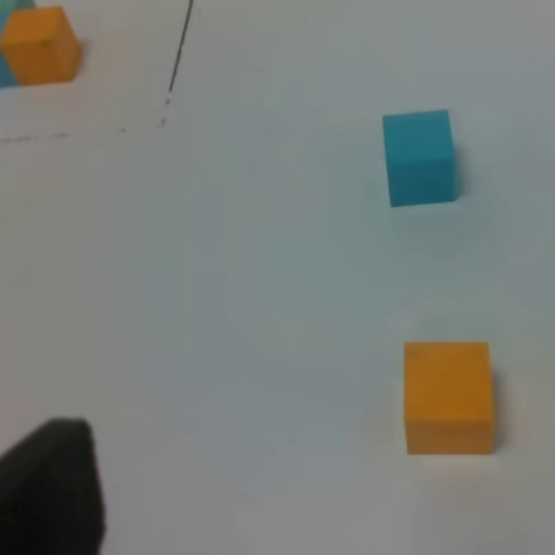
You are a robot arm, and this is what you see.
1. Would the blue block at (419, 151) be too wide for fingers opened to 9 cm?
no
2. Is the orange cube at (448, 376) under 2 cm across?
no
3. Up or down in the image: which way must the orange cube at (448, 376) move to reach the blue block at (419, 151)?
up
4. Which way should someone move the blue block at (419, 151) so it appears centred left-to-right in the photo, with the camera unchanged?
left
